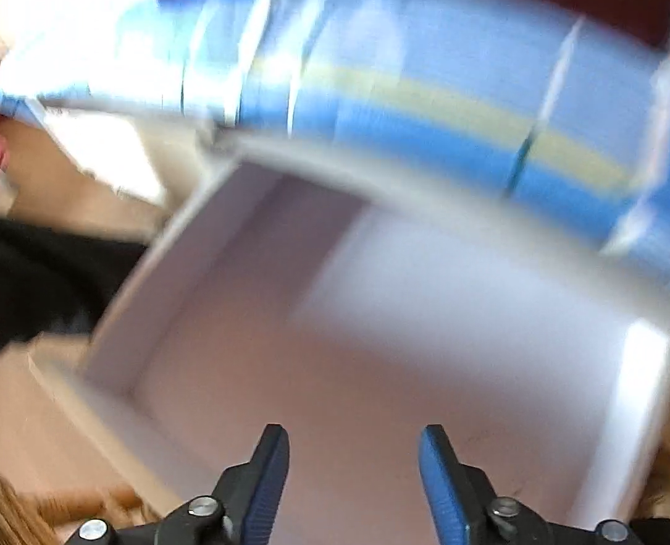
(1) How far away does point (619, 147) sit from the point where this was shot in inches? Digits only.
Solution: 3.6
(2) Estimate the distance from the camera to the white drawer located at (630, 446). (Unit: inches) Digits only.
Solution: 7.4
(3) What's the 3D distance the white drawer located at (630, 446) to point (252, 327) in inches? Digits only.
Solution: 13.3
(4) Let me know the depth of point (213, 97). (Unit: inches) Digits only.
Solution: 7.2
